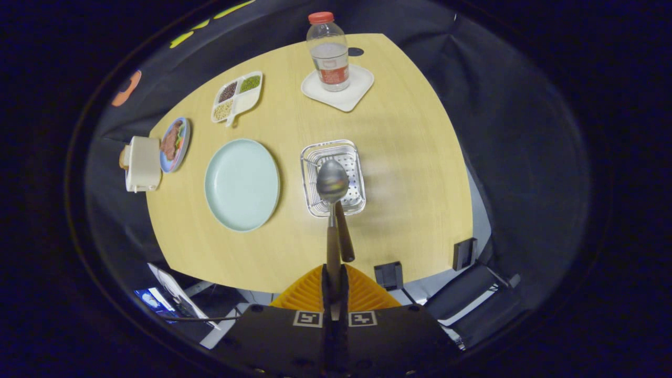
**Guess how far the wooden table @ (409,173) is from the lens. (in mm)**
286 mm

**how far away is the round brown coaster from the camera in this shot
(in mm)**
This image doesn't seem to have a round brown coaster in it.

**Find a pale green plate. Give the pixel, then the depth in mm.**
(241,184), 314 mm

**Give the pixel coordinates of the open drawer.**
I can't tell, because I don't see any open drawer.

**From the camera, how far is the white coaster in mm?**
284 mm

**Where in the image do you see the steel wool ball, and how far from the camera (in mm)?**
I can't tell, because I don't see any steel wool ball.

